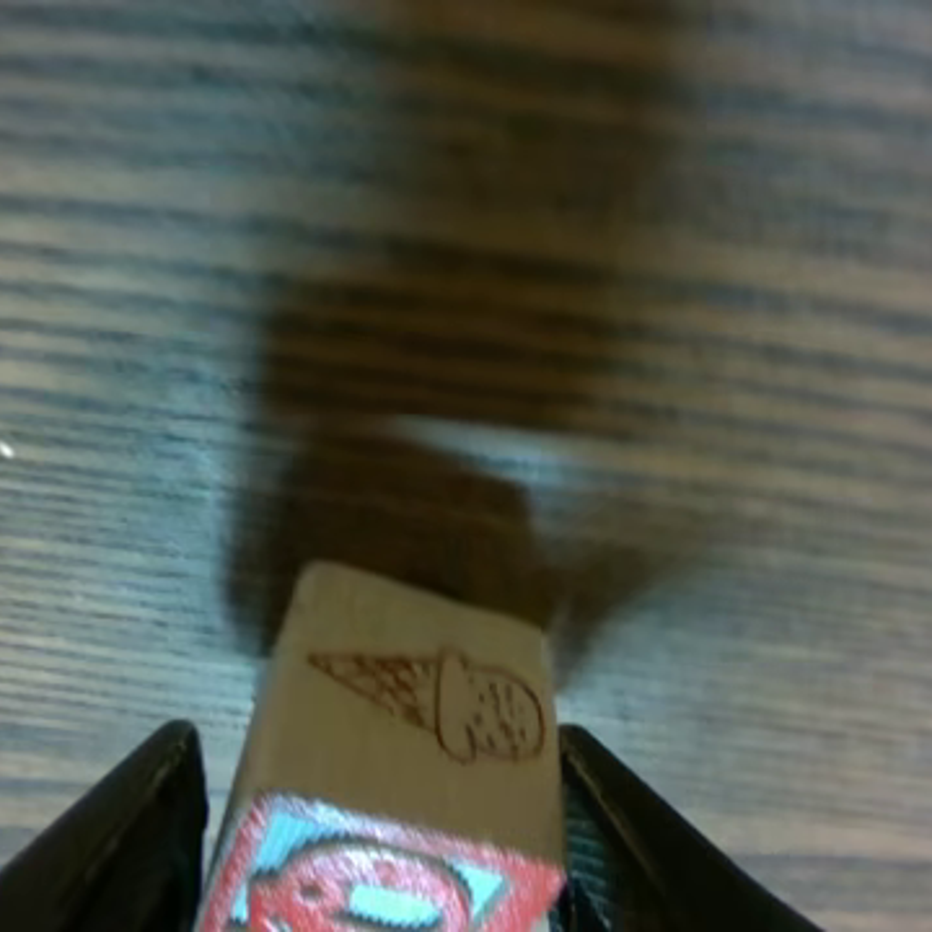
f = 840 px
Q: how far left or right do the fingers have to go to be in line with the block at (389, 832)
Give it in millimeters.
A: right 2 millimetres
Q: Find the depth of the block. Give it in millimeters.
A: 72 millimetres
